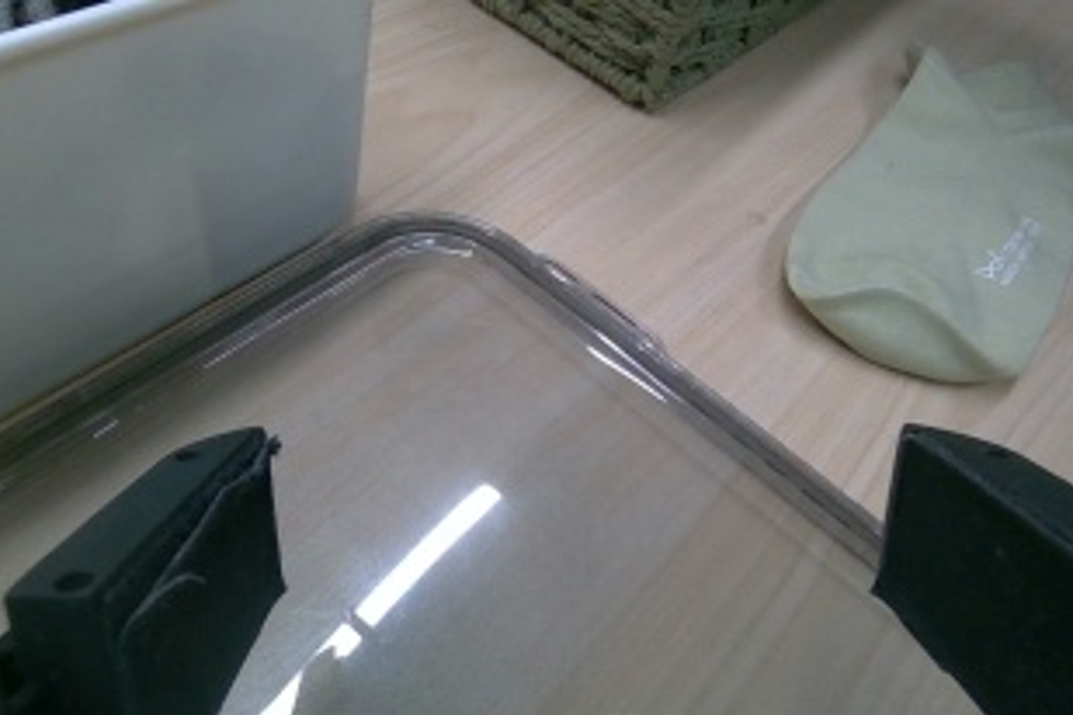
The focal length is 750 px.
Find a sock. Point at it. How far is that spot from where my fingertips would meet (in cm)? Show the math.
Where the fingertips would meet: at (576, 459), depth ≈ 11.2 cm
Sock: at (967, 244), depth ≈ 23.5 cm
Ahead = object depth - fingertip depth = 23.5 - 11.2 = 12.3 cm
Right of the fingertips ≈ 13.5 cm
Down from the fingertips ≈ -6.0 cm
Total distance = √(ahead² + right² + down²) = √(12.3² + 13.5² + (-6.0)²) = 19.2 cm
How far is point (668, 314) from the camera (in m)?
0.199
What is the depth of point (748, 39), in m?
0.269
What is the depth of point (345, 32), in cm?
14.6
